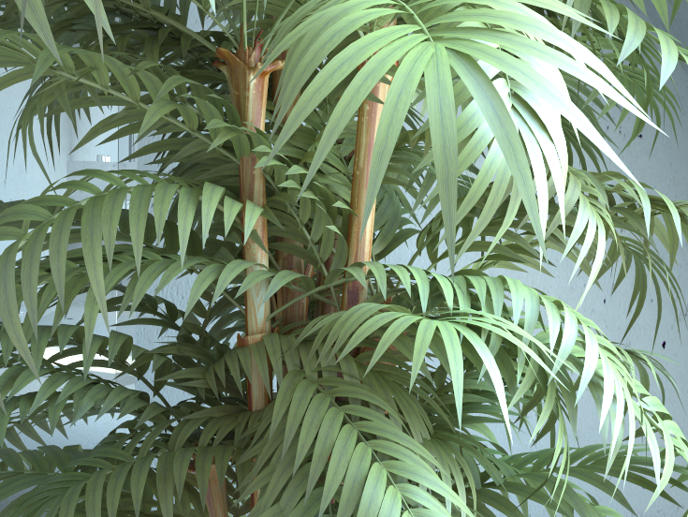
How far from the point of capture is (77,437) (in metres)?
1.90

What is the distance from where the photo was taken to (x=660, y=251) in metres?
1.91

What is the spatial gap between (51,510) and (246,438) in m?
0.16

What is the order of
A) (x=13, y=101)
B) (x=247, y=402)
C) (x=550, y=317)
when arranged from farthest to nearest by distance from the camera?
(x=13, y=101)
(x=247, y=402)
(x=550, y=317)

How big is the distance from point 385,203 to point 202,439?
291 mm

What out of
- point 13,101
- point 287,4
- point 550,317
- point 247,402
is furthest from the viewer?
point 13,101

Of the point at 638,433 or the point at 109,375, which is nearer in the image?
the point at 638,433

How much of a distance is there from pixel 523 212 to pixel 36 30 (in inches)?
21.0

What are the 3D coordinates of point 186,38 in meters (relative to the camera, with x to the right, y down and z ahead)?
(-0.15, -0.20, 0.76)

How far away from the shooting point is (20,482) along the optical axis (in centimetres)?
77

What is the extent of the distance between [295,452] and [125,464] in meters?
0.16

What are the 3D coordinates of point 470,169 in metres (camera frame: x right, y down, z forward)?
(0.15, -0.11, 0.99)

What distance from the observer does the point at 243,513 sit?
2.98ft

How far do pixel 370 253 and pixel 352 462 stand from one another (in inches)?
8.6

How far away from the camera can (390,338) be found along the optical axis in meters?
0.54

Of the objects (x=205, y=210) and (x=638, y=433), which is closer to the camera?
(x=205, y=210)

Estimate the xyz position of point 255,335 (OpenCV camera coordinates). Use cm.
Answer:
(-8, 7, 75)

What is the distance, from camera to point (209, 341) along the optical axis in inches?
34.1

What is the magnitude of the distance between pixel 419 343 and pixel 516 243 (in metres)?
0.34

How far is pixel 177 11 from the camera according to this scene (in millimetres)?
1808

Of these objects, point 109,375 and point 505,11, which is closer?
point 505,11

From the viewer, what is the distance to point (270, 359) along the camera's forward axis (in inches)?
30.2

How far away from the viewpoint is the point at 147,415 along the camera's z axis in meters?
0.77
